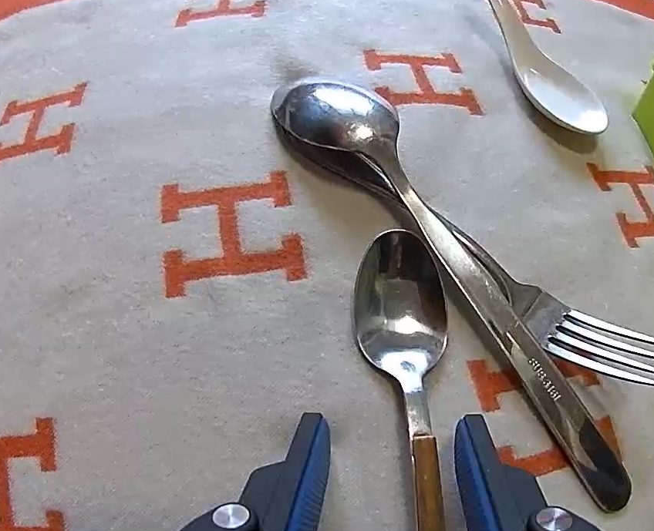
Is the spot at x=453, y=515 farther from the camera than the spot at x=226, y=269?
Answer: No.
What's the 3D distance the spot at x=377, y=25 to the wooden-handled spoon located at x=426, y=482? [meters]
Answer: 0.206
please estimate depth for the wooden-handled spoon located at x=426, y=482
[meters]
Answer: 0.113
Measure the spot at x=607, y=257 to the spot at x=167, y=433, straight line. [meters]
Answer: 0.165
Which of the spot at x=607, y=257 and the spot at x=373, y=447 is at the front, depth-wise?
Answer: spot at x=373, y=447
